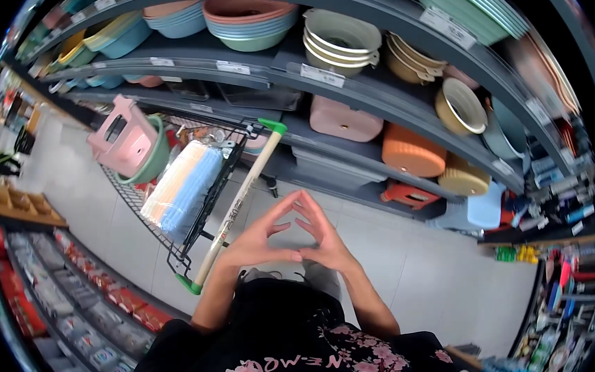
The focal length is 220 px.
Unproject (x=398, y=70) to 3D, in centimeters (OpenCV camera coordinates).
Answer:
(26.7, -30.8, 47.1)

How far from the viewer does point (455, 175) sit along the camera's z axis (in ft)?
2.345

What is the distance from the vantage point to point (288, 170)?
4.472 feet

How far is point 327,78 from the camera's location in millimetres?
460

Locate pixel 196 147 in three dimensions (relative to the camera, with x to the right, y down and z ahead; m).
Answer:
(-0.350, -0.132, 0.686)

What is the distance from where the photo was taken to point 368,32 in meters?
0.409

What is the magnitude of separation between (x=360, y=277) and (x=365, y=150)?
0.613 metres

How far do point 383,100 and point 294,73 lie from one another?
23.2cm

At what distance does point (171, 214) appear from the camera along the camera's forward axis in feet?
1.812

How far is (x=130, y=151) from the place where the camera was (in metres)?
0.746

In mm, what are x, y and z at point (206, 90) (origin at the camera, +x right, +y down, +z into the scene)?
(-389, -405, 793)

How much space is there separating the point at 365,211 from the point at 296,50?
1192 mm

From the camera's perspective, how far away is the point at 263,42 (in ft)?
1.654

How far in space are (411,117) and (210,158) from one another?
24.72 inches

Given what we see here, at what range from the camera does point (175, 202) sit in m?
0.581

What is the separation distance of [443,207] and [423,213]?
18.0 centimetres

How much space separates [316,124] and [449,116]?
1.575ft

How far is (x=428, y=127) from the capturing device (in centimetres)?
49.1
